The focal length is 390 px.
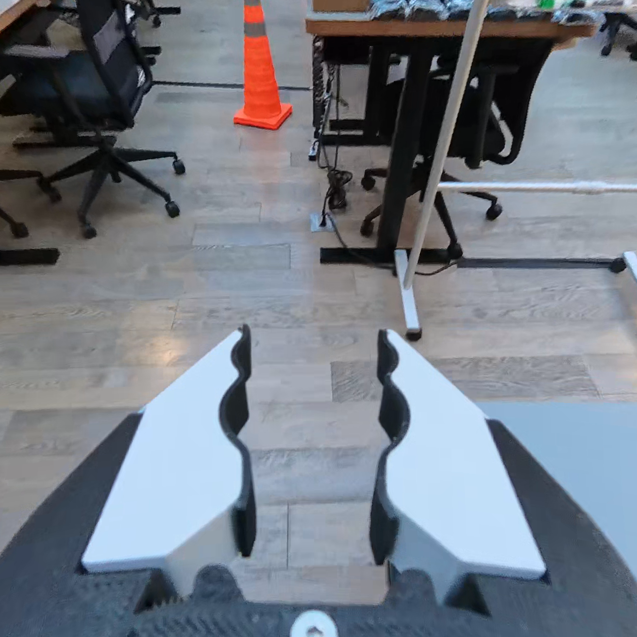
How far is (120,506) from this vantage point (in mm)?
66

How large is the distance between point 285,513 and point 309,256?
111.9 centimetres

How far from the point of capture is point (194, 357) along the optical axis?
1.429 m

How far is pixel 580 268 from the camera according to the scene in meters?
1.750

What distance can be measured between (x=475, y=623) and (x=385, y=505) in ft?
0.077

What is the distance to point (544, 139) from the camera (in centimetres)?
250.8

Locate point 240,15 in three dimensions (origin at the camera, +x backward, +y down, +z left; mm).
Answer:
(-4103, -2798, 738)

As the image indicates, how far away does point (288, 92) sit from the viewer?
2.966 m

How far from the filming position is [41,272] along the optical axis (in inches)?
68.16

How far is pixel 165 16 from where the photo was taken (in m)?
4.067

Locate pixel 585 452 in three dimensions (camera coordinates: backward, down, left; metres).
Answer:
(-0.424, 0.155, -0.301)

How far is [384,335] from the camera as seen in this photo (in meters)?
0.128

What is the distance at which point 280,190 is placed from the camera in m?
2.156

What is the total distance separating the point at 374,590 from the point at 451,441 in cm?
108.9

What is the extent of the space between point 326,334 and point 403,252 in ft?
1.673

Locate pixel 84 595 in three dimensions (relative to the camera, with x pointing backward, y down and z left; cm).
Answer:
(-5.2, 4.1, 3.4)
